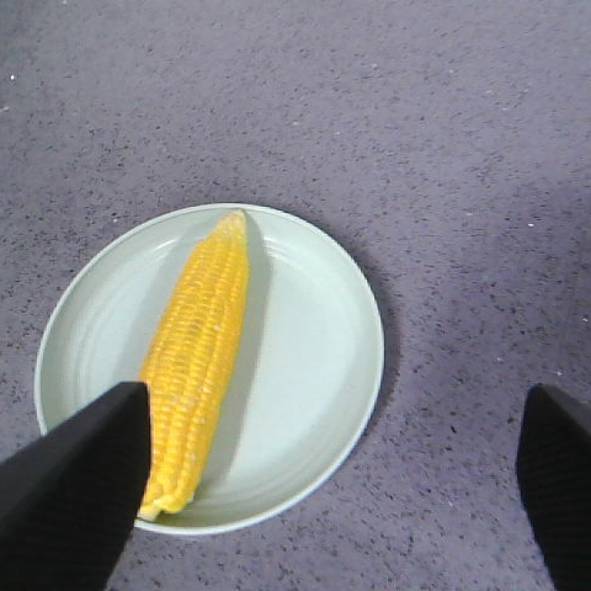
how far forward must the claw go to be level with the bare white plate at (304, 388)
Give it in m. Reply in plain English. The bare white plate at (304, 388) lies ahead of the gripper tips, along the gripper axis, by 0.207 m.
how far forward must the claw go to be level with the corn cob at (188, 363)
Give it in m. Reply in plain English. The corn cob at (188, 363) lies ahead of the gripper tips, along the gripper axis, by 0.180 m.
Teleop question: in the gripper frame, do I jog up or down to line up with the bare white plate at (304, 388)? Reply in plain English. To aim directly at the bare white plate at (304, 388), the end effector must shift, in its own frame, down.
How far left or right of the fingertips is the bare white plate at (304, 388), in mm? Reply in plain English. The left/right gap between the gripper fingers and the bare white plate at (304, 388) measures 19 mm left.
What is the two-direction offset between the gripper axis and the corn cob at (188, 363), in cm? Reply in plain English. To center the corn cob at (188, 363) on the tool axis, the gripper moves 7.7 cm left and 8.7 cm down.
